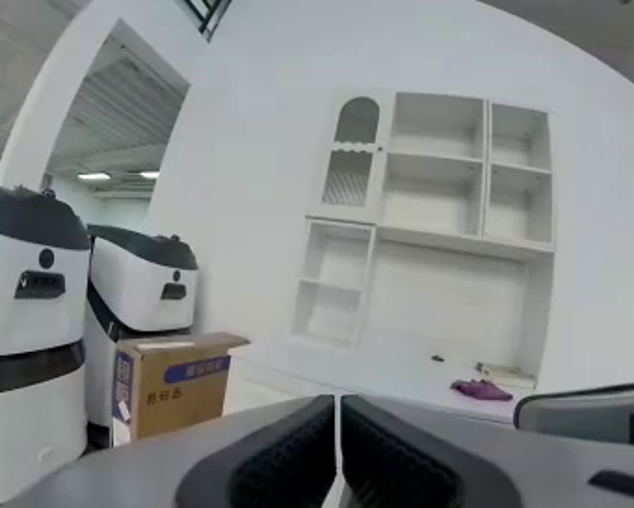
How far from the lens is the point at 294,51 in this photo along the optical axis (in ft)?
5.450

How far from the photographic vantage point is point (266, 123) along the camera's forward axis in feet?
5.245

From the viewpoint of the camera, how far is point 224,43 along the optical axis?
1950mm

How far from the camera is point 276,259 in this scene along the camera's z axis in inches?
55.67

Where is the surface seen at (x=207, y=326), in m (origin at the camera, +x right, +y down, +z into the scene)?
(-0.611, 0.400, 1.484)

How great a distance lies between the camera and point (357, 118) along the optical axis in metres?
1.156

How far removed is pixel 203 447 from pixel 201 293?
160.9 centimetres

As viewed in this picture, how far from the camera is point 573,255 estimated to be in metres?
0.966

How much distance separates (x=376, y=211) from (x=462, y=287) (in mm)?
519

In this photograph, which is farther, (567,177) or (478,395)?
(567,177)

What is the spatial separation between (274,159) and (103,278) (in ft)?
3.391

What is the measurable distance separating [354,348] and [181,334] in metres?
0.857

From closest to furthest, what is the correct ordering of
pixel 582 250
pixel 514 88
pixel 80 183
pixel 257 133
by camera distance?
pixel 582 250 < pixel 514 88 < pixel 257 133 < pixel 80 183

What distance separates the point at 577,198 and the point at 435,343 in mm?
960

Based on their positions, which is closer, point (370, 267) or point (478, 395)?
point (478, 395)

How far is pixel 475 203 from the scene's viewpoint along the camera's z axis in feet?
3.423

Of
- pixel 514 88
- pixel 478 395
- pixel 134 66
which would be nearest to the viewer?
pixel 478 395

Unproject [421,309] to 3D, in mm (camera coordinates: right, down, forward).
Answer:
(457, 246, 1171)

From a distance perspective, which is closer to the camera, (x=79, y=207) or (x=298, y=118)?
(x=298, y=118)

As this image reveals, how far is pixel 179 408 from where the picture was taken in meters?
0.888

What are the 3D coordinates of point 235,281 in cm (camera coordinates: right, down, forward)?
(-43.8, 14.8, 147.3)

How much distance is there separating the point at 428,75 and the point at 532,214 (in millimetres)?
928

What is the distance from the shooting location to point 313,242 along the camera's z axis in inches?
47.42
